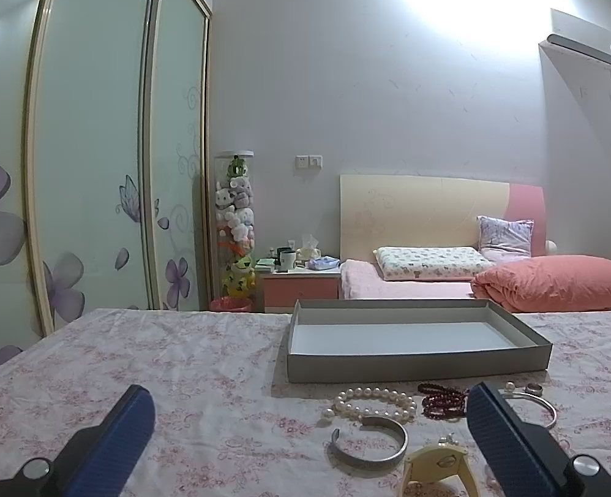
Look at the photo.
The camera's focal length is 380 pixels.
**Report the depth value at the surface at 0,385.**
0.33 m.

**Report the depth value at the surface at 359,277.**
2.02 m.

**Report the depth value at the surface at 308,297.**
2.16 m.

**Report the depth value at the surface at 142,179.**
1.58 m.

